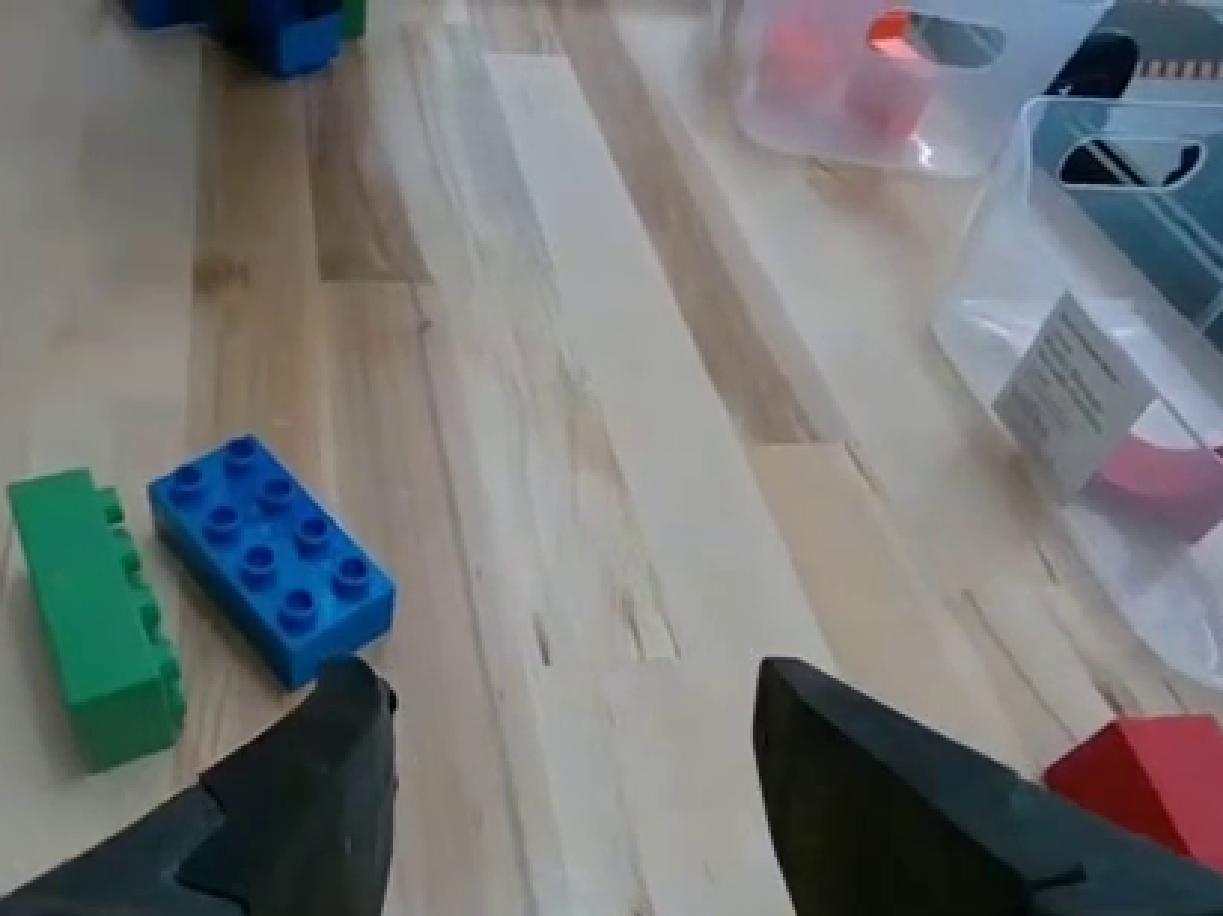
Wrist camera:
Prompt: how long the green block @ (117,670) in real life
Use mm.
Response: ~70 millimeters

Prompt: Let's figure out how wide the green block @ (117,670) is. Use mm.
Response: ~23 millimeters

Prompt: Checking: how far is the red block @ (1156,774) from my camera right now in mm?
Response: ~222 millimeters

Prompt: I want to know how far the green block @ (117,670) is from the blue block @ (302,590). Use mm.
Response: ~47 millimeters

